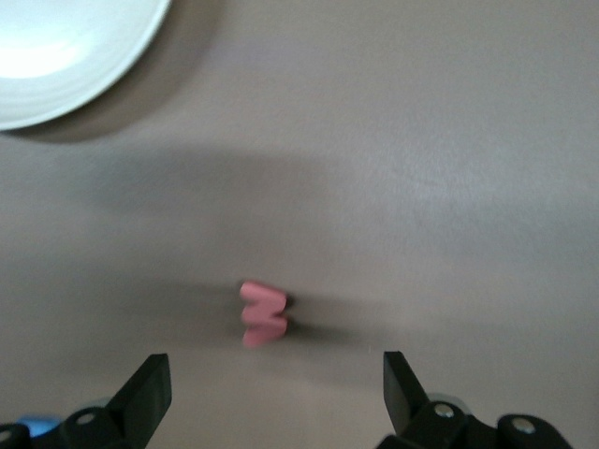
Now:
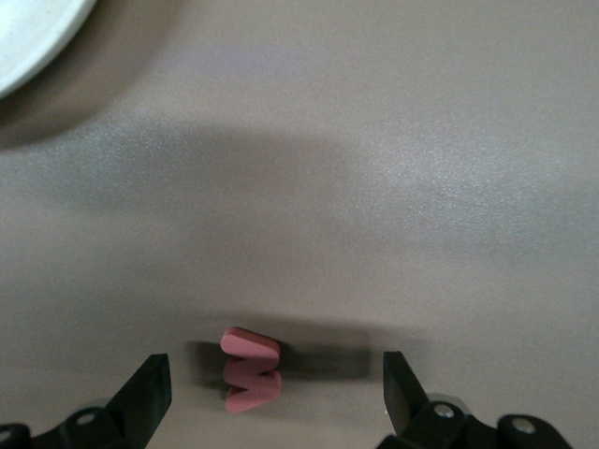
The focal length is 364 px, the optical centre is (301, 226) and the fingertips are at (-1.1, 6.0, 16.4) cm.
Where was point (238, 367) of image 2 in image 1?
[252, 311]
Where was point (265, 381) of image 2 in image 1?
[274, 321]
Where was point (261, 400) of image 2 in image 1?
[271, 336]
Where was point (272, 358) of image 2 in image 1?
[280, 304]
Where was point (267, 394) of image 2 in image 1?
[276, 330]
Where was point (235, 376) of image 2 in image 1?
[250, 318]
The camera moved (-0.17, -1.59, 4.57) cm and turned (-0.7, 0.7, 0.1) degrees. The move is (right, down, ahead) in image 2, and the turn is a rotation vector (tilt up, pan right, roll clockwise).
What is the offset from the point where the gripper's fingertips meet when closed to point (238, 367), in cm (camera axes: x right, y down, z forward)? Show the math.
In image 1: (252, 311)
Lens distortion: small
Without the rotation = (252, 311) rotated by (0.7, -0.7, -0.1) degrees = (248, 307)
Parallax in y = 307 - 367 = -60 px
Pixels from centre = 307 - 226 = 81 px
Depth = (focal length * move down - pixels from centre * move ahead) / parallax = (364 * (-1.59) - 81 * 4.57) / (-60) = (-578.76 - 370.17) / (-60) = -948.93 / (-60) = 15.8 cm
Right of the camera = (x - centre x) * depth / focal length = (238 - 301) * 15.8 / 364 = -2.7 cm
Down from the camera = (y - centre y) * depth / focal length = (367 - 226) * 15.8 / 364 = 6.1 cm
From the fingertips = (right, down, depth) - fingertips = (-2.7, 6.1, 15.8) - (-1.1, 6.0, 16.4) = (-1.6, 0.1, -0.6) cm
Between the fingers? yes
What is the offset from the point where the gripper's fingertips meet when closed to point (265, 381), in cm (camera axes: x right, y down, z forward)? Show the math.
In image 1: (274, 321)
Lens distortion: small
Without the rotation = (274, 321) rotated by (0.7, -0.7, -0.1) degrees = (270, 316)
Parallax in y = 316 - 381 = -65 px
Pixels from centre = 316 - 226 = 90 px
Depth = (focal length * move down - pixels from centre * move ahead) / parallax = (364 * (-1.59) - 90 * 4.57) / (-65) = (-578.76 - 411.3) / (-65) = -990.06 / (-65) = 15.2 cm
Right of the camera = (x - centre x) * depth / focal length = (265 - 301) * 15.2 / 364 = -1.5 cm
Down from the camera = (y - centre y) * depth / focal length = (381 - 226) * 15.2 / 364 = 6.5 cm
From the fingertips = (right, down, depth) - fingertips = (-1.5, 6.5, 15.2) - (-1.1, 6.0, 16.4) = (-0.4, 0.5, -1.2) cm
Between the fingers? yes
